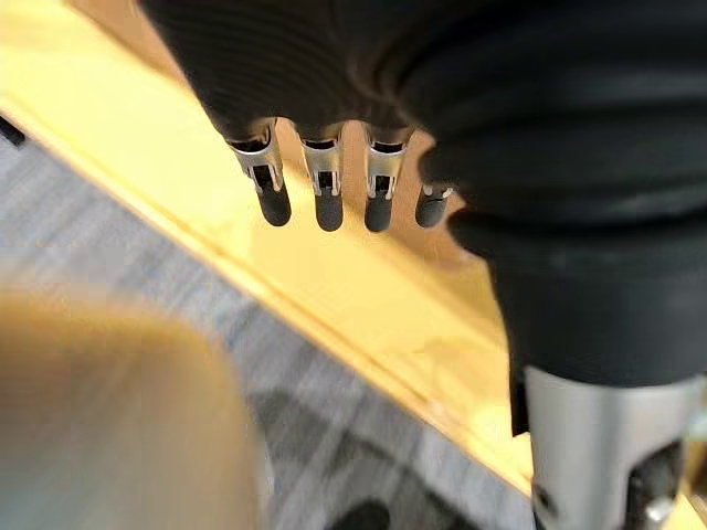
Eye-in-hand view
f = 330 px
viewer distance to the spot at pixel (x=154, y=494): 109 mm
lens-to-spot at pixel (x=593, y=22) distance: 40 mm
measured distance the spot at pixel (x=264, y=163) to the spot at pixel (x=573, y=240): 111 mm
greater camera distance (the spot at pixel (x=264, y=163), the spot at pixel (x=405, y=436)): the spot at pixel (x=405, y=436)
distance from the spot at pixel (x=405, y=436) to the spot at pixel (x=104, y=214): 612 mm
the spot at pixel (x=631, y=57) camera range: 40 mm
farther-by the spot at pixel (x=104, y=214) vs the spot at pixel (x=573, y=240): 488 mm
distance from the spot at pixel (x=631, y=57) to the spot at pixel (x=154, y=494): 156 mm
